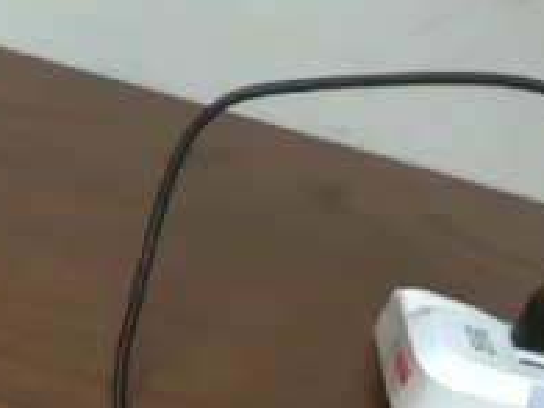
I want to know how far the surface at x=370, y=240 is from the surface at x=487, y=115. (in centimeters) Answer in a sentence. I get 15.8 centimetres.
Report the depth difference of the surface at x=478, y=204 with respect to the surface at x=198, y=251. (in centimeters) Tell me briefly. 16.5 centimetres, approximately.
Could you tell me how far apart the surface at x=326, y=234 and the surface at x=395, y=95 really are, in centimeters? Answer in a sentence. I get 14.9 centimetres.
